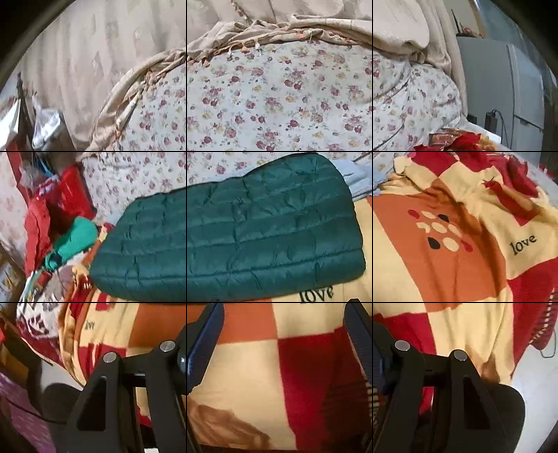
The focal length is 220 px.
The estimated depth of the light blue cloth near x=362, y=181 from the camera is 44.8 centimetres.
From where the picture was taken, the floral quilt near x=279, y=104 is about 52.5 centimetres away.
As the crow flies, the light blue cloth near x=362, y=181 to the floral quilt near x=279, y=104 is 33.7 centimetres.
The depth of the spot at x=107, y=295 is 36.5 centimetres.
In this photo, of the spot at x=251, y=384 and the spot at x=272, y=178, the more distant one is the spot at x=272, y=178.
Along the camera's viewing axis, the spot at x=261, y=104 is 52.2 centimetres out.
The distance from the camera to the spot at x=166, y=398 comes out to 4.6 centimetres.
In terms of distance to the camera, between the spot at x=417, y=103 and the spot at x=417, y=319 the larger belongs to the spot at x=417, y=103.
